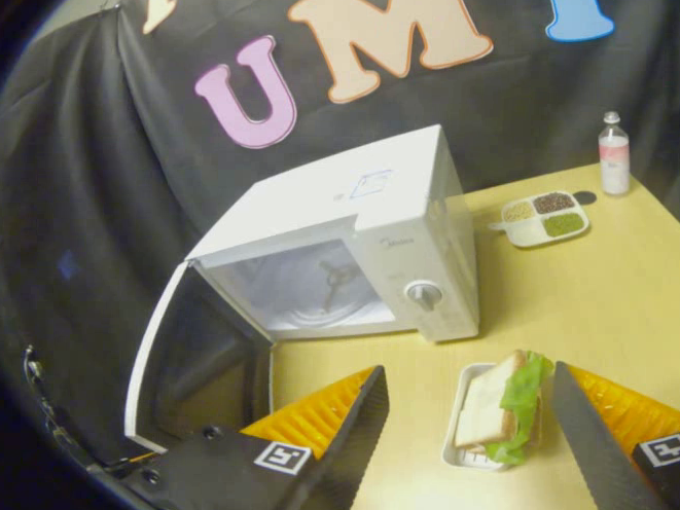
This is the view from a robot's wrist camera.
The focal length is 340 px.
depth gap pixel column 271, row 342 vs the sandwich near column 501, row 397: 40.2 centimetres
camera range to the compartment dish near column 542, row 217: 53.8 centimetres
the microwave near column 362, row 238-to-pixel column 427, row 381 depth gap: 6.1 centimetres
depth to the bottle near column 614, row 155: 42.1 centimetres
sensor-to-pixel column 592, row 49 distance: 40.3 centimetres
